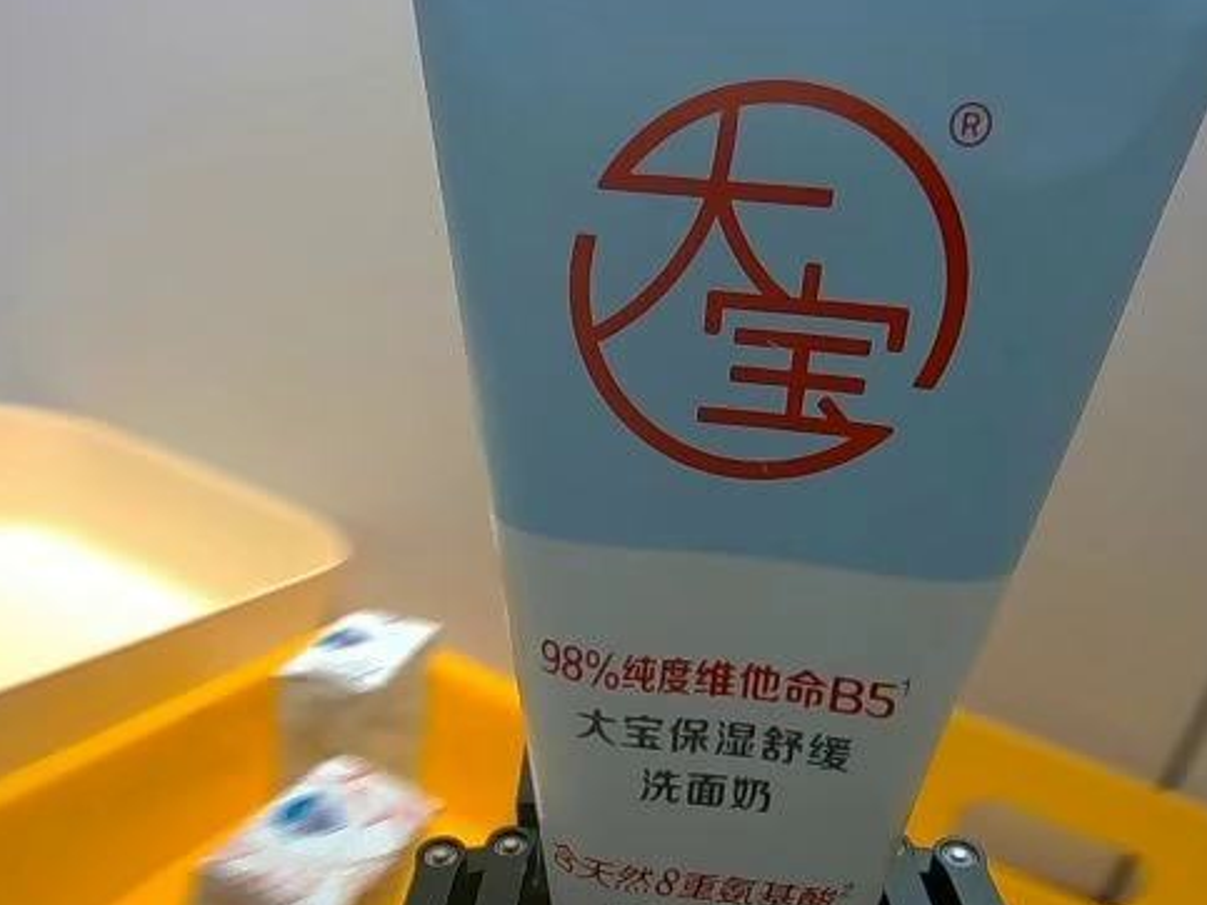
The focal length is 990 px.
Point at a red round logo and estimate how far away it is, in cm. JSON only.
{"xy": [795, 401], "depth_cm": 8.0}
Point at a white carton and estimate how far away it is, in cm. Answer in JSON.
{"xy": [353, 688], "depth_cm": 32.2}
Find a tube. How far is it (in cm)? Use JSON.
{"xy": [795, 238], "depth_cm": 7.3}
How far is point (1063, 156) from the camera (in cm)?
6.8
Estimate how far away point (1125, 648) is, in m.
0.400
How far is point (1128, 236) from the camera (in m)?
0.072
